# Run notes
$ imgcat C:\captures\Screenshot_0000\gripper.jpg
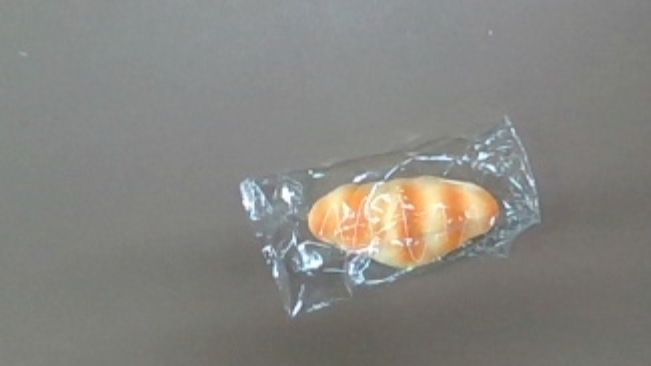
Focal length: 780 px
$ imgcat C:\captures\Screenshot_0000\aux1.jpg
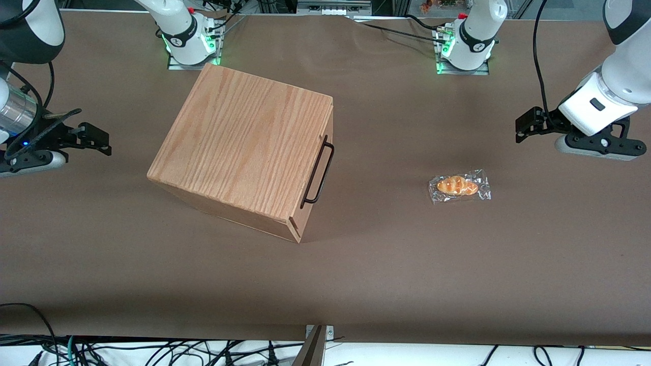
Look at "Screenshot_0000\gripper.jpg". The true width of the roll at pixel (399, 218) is 65 millimetres.
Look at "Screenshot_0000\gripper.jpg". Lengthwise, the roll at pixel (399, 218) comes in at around 136 millimetres.
